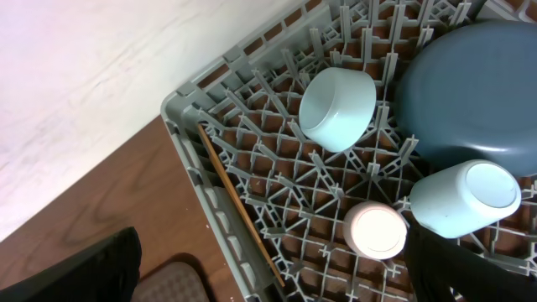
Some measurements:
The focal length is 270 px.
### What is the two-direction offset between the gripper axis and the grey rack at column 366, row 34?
Right: 13.9 cm, up: 6.0 cm.

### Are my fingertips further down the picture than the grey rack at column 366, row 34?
Yes.

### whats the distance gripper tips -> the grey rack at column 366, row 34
About 37.5 cm.

